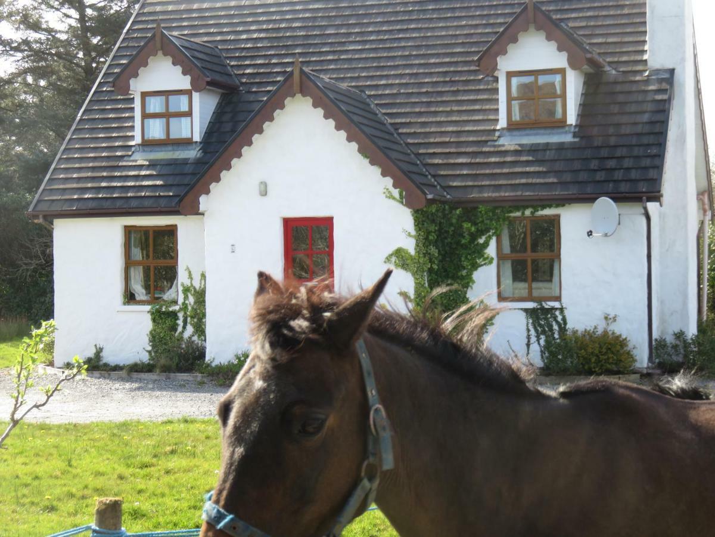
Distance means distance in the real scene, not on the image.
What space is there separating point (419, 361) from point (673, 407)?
38.7 inches

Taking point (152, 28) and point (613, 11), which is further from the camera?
point (152, 28)

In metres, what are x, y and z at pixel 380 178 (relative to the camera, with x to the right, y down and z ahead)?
(0.40, -1.58, 14.80)

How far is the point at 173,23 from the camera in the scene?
20562 mm

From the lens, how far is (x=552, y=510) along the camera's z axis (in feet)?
9.30

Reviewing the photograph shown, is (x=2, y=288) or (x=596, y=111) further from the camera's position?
(x=2, y=288)

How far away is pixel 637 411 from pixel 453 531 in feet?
2.64

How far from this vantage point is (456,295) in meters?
14.9

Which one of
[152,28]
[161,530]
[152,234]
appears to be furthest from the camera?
[152,28]

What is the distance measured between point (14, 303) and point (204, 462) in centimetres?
1975

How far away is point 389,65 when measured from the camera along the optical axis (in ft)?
58.8

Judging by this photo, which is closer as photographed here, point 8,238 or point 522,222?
point 522,222

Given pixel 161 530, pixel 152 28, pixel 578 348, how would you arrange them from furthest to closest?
pixel 152 28, pixel 578 348, pixel 161 530

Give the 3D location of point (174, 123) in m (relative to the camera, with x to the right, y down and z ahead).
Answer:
(-3.83, -3.03, 17.80)

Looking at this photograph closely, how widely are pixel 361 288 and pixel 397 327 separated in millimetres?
222

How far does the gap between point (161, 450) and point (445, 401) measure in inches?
272

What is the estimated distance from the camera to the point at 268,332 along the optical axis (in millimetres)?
2646

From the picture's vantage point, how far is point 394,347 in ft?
9.81

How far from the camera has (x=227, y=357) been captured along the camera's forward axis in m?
15.7

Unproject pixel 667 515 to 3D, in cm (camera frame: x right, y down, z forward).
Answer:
(104, 83, 284)

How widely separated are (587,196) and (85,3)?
2629 cm

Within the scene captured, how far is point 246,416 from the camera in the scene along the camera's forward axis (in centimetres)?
254

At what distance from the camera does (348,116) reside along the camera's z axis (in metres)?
14.6
